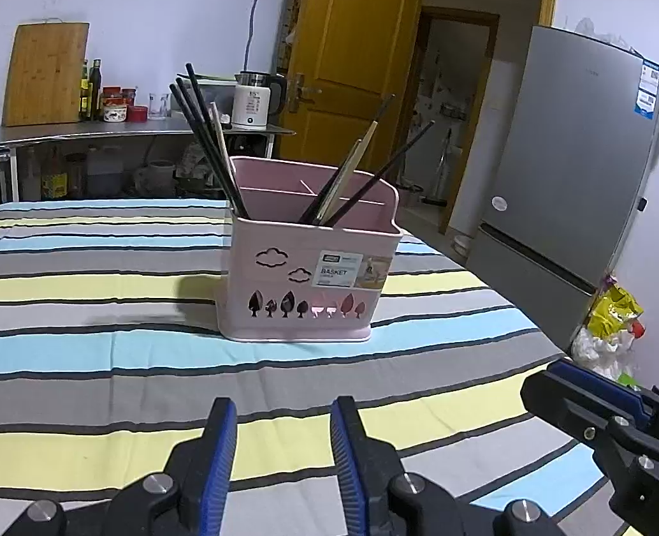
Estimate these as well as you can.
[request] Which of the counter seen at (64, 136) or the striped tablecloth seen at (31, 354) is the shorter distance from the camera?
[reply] the striped tablecloth
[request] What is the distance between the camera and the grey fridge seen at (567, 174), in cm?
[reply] 106.6cm
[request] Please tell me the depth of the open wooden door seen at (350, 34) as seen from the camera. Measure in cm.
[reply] 167.8cm
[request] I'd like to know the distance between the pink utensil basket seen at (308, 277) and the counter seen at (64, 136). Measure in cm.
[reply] 111.5cm
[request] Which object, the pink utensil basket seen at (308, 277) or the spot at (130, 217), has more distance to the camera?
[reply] the spot at (130, 217)
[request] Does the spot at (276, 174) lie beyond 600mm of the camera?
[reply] no
